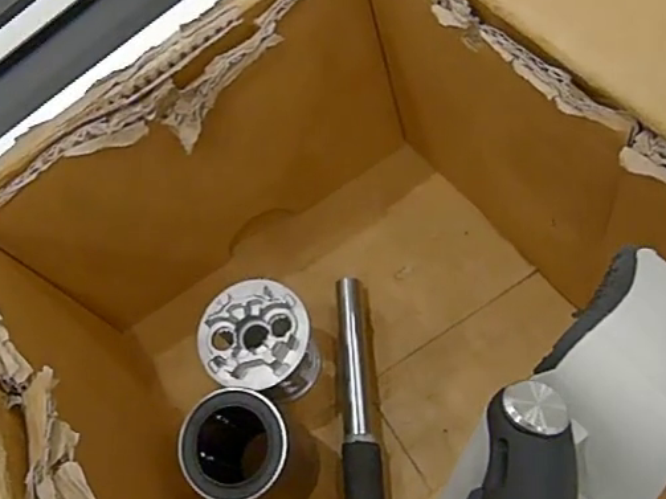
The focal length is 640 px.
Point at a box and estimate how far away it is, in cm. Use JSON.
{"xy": [597, 40], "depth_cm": 20.2}
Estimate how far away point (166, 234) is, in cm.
34.9
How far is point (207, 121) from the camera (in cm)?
30.6
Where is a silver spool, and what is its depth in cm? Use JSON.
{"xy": [256, 342], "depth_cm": 30.2}
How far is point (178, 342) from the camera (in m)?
0.384
